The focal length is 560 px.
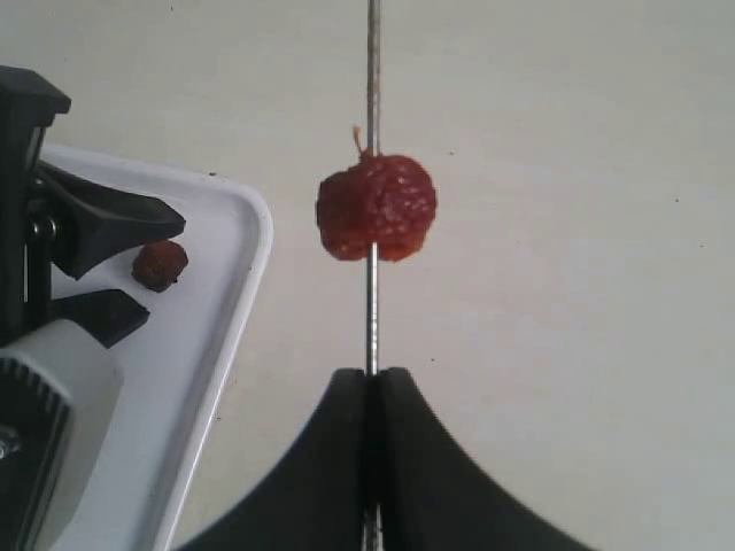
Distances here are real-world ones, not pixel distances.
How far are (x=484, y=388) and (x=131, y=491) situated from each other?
163 mm

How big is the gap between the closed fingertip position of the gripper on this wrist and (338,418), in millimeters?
28

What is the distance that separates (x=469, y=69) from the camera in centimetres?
30.3

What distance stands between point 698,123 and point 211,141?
0.25 metres

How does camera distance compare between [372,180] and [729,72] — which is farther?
[729,72]

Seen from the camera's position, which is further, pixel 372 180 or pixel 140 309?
pixel 140 309

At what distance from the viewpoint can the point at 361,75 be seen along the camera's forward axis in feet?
1.02

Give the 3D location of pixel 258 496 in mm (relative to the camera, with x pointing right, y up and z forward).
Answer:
(-14, -31, 73)

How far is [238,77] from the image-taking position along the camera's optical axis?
12.74 inches

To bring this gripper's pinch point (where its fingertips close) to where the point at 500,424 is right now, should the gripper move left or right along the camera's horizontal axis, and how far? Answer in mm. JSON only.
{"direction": "right", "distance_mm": 56}

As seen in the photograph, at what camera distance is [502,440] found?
0.24 m

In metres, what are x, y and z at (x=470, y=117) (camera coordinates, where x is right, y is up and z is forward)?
(0.054, 0.071, 0.293)

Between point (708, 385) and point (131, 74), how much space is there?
33.7 cm

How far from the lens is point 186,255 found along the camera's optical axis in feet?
0.92

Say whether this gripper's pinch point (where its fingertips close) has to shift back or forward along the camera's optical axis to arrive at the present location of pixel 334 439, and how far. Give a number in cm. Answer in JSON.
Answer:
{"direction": "back", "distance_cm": 3.3}

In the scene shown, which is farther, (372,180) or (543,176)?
(543,176)

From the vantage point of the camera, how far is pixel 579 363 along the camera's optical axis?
0.25m

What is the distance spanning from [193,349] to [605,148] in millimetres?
221

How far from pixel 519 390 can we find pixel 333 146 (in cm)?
15.3

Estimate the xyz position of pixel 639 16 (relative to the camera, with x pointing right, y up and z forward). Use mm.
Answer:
(143, 124, 298)

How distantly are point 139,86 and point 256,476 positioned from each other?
228mm

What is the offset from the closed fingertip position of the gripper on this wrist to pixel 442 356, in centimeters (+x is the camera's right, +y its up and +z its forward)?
(3.3, -1.3, 13.5)

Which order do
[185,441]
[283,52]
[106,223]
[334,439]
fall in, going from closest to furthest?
[334,439] < [106,223] < [185,441] < [283,52]

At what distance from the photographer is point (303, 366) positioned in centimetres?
26.3

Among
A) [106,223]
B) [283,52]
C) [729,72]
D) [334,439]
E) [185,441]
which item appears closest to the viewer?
[334,439]

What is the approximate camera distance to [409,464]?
81 mm

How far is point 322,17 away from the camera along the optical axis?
1.080 feet
